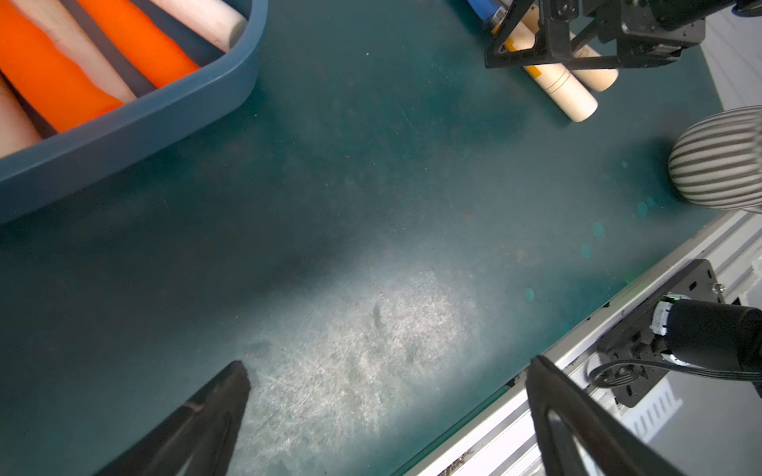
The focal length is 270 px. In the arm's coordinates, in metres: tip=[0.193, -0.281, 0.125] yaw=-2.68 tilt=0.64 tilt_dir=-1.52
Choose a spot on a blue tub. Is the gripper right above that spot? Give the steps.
Blue tub: at (80, 156)
Where the gripper would land: (335, 318)
Error right in the image ≈ -0.127 m
Error up in the image ≈ 0.086 m
Image right, in the arm's axes = (cos(yaw), sin(yaw)) = (cos(-2.68), sin(-2.68)) = (-0.895, -0.445)
Image up, in the arm's axes = (-sin(yaw), cos(yaw)) = (0.445, -0.895)
Move = error right · image right + error up · image up = -0.127 · (-0.895, -0.445) + 0.086 · (0.445, -0.895) = (0.152, -0.020) m
Goal = tip + move = (0.193, -0.281) + (0.152, -0.020) = (0.345, -0.301) m
Distance to move = √(0.152² + (-0.020)²) = 0.153 m
Lined up (within 0.02 m)? 0.153 ≥ 0.02, so no
